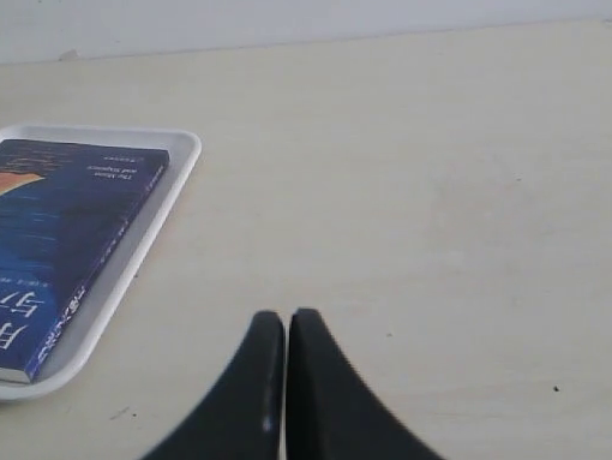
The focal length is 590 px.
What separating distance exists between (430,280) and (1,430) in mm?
246

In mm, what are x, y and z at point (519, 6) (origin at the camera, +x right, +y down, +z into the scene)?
(231, -242, 639)

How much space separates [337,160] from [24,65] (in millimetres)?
405

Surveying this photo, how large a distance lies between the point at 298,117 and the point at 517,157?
189 mm

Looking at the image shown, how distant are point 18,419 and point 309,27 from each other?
0.489 meters

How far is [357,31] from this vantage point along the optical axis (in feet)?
2.131

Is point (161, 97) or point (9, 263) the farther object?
point (161, 97)

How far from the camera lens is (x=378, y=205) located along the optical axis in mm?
423

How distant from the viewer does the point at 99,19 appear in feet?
2.051

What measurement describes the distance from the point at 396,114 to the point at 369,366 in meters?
0.270

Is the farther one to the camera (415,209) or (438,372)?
(415,209)

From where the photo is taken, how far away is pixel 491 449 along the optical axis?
0.280 metres

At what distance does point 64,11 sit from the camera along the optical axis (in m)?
0.617

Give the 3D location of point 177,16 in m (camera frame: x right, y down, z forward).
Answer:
(-0.139, -0.231, 0.627)

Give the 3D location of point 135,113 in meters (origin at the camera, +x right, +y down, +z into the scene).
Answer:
(-0.160, -0.109, 0.547)

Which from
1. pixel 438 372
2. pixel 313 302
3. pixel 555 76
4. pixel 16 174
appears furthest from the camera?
pixel 555 76

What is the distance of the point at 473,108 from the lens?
51.9 centimetres

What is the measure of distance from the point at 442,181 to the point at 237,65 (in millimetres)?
285

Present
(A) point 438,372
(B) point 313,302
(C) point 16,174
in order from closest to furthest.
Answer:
(A) point 438,372, (B) point 313,302, (C) point 16,174

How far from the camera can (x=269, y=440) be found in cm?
7.5

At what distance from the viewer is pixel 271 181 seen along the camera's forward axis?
0.452m

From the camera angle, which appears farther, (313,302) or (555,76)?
(555,76)

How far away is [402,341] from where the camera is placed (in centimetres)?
33.0
